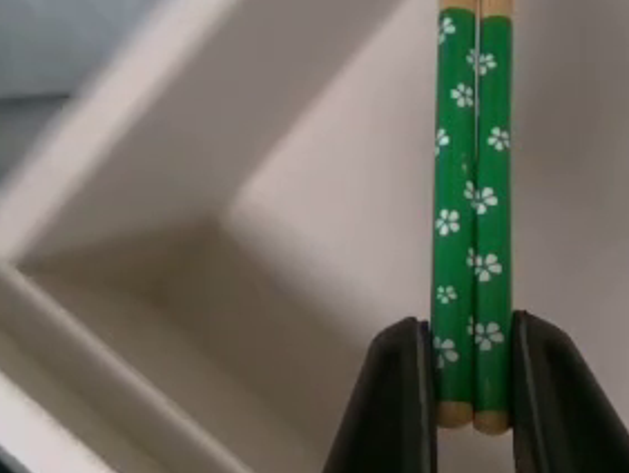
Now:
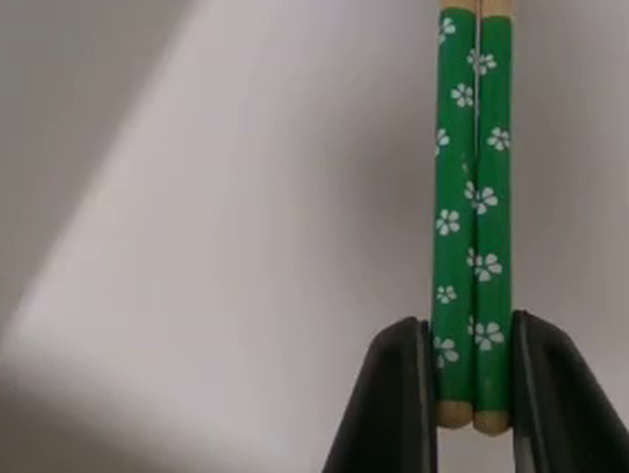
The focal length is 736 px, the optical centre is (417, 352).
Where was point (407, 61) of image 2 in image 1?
[570, 44]
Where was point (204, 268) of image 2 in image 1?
[389, 169]
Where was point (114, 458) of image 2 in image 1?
[294, 296]
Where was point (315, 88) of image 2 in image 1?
hidden
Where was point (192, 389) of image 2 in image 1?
[362, 257]
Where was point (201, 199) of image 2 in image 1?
[398, 117]
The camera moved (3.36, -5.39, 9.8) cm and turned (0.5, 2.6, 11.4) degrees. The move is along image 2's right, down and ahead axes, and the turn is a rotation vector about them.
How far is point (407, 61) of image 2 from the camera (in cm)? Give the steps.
Same point in image 1: (570, 44)
Lens distortion: small
Without the rotation = (570, 44) rotated by (-0.5, -2.6, -11.4) degrees = (473, 33)
Shift in x = 473 - 407 = 66 px
Pixels from centre = 473 - 417 = 56 px
Depth = (focal length * move right - pixels from centre * move ahead) / shift = (736 * 3.36 - 56 * 9.8) / 66 = (2472.96 - 548.8) / 66 = 1924.16 / 66 = 29.2 cm
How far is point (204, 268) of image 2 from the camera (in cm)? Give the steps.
Same point in image 1: (389, 169)
Lens distortion: small
Without the rotation = (389, 169) rotated by (-0.5, -2.6, -11.4) degrees = (321, 188)
Shift in x = 321 - 204 = 117 px
Pixels from centre = 321 - 417 = -96 px
Depth = (focal length * move right - pixels from centre * move ahead) / shift = (736 * 3.36 - (-96) * 9.8) / 117 = (2472.96 - (-940.8)) / 117 = 3413.76 / 117 = 29.2 cm
